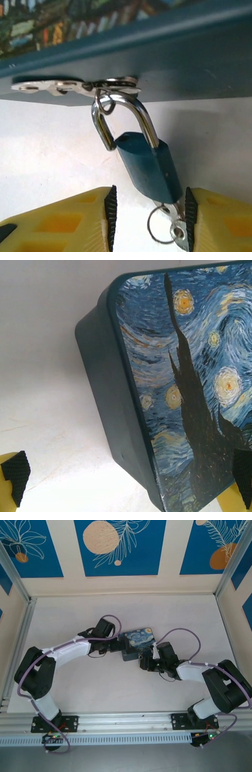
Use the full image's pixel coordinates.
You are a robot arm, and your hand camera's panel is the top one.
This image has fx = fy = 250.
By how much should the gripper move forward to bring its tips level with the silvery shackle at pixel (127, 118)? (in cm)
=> 4.3 centimetres
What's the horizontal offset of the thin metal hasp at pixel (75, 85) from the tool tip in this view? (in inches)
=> 0.9 inches to the left
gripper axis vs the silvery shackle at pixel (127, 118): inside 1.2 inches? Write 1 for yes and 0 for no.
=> 1
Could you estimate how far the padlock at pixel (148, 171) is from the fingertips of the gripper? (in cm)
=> 1.3 centimetres
